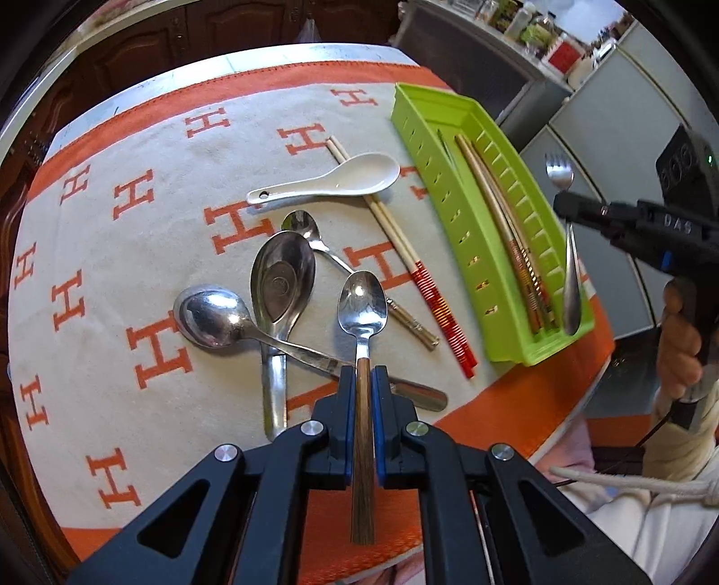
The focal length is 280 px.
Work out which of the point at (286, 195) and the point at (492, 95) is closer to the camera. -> The point at (286, 195).
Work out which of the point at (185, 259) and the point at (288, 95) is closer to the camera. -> The point at (185, 259).
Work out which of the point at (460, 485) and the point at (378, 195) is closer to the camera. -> The point at (460, 485).
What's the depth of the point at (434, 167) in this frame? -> About 22.2 centimeters.
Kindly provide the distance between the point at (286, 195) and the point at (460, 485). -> About 21.4 centimeters.
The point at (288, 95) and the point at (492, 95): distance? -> About 62.0 centimeters.
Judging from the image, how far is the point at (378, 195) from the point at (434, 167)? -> About 5.9 centimeters.
